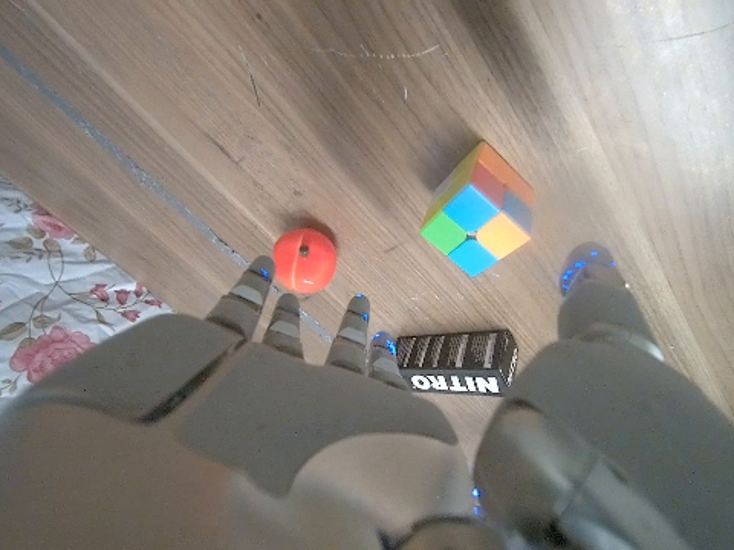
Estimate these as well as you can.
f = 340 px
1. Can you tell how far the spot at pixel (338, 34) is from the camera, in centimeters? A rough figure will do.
The depth is 21 centimeters.
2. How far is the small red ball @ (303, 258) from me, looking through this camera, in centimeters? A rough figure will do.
Close to 30 centimeters.
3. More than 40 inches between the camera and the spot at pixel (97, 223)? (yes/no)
no
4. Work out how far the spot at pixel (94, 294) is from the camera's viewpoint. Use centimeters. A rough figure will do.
54 centimeters, roughly.
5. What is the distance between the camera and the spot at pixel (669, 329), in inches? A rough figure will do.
10 inches from the camera.
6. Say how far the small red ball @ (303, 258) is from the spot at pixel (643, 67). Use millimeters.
Close to 249 millimeters.
